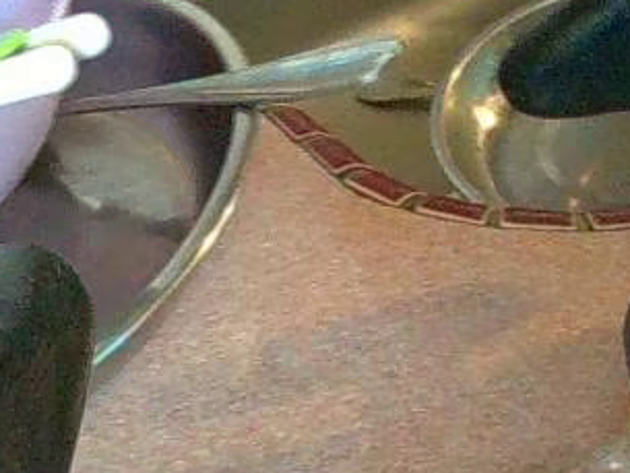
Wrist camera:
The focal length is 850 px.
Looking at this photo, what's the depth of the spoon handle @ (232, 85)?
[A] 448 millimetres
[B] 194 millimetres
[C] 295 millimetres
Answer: B
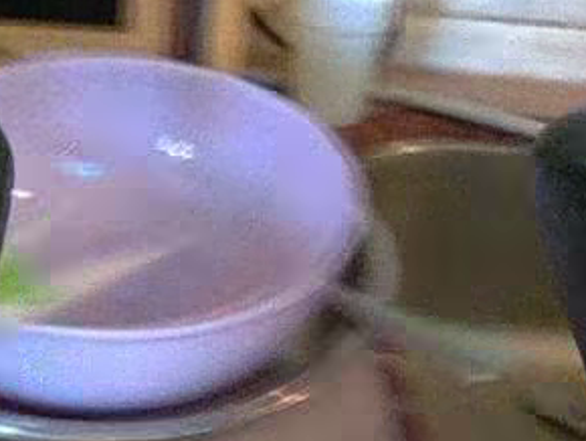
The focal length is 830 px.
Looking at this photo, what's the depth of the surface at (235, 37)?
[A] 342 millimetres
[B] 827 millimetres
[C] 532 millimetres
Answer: A
